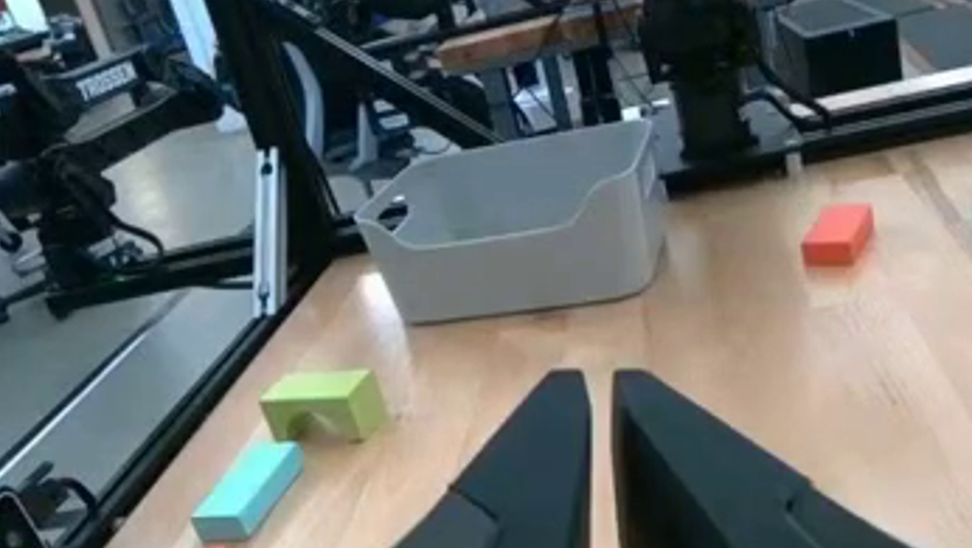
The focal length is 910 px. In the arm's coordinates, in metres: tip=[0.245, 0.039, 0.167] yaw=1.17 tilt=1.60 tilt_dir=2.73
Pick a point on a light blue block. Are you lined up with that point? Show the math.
Light blue block: pixel (231, 512)
Going straight down, the gripper lands: below the image
Gap right in the image ~ -0.196 m
Gap up in the image ~ 0.273 m
Image right, in the arm's axes = (cos(yaw), sin(yaw)) = (cos(1.17), sin(1.17)) = (0.390, 0.921)
Image up, in the arm's axes = (-sin(yaw), cos(yaw)) = (-0.921, 0.390)
Move = gap right * image right + gap up * image up = -0.196 * (0.390, 0.921) + 0.273 * (-0.921, 0.390) = (-0.328, -0.074) m
Target = tip + move = (0.245, 0.039) + (-0.328, -0.074) = (-0.083, -0.035) m
Distance to move = sqrt((-0.328)**2 + (-0.074)**2) = 0.336 m
Lined up (within 0.02 m)? 0.336 >= 0.02, so no
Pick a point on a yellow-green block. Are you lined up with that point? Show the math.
Yellow-green block: pixel (332, 397)
Going straight down, the gripper lands: below the image
Gap right in the image ~ -0.154 m
Gap up in the image ~ 0.343 m
Image right, in the arm's axes = (cos(yaw), sin(yaw)) = (cos(1.17), sin(1.17)) = (0.390, 0.921)
Image up, in the arm's axes = (-sin(yaw), cos(yaw)) = (-0.921, 0.390)
Move = gap right * image right + gap up * image up = -0.154 * (0.390, 0.921) + 0.343 * (-0.921, 0.390) = (-0.376, -0.008) m
Target = tip + move = (0.245, 0.039) + (-0.376, -0.008) = (-0.131, 0.031) m
Distance to move = sqrt((-0.376)**2 + (-0.008)**2) = 0.376 m
Lined up (within 0.02 m)? 0.376 >= 0.02, so no
